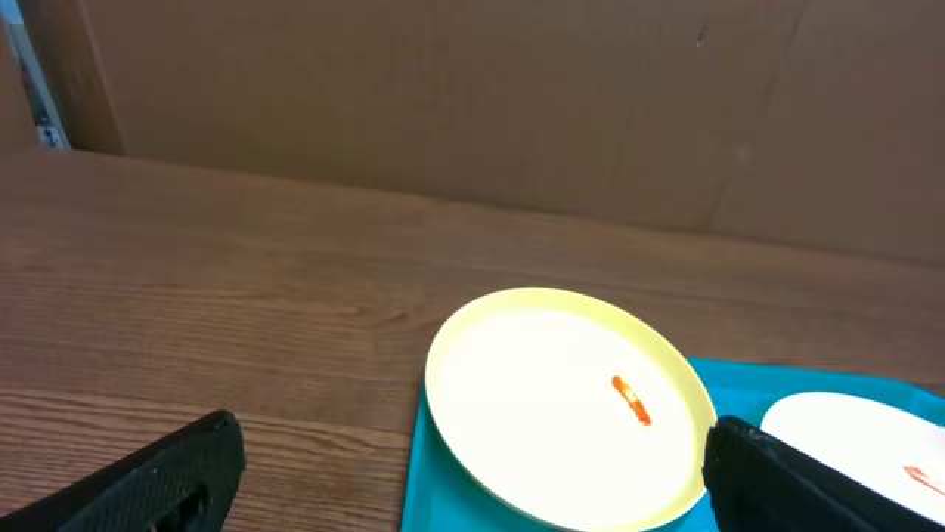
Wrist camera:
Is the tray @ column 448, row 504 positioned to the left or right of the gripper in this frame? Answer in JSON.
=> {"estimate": "left"}
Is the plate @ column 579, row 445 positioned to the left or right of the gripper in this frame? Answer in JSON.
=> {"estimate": "right"}
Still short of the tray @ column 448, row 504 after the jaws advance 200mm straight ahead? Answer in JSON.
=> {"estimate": false}
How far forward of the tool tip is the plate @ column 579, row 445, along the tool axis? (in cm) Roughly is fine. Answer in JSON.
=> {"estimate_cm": 15}
